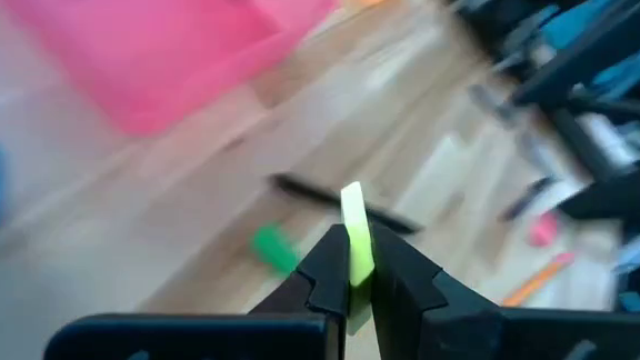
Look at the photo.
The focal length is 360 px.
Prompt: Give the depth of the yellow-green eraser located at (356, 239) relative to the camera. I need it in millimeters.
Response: 95 millimeters from the camera.

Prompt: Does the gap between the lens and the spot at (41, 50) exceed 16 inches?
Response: No

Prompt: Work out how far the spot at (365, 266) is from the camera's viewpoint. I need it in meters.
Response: Around 0.091 meters.

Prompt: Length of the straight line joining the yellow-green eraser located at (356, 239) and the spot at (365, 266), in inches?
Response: roughly 0.3 inches

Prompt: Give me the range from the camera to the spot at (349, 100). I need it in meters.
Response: The depth is 0.341 meters.

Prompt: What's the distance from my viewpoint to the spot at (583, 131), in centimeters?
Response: About 54.1 centimeters.

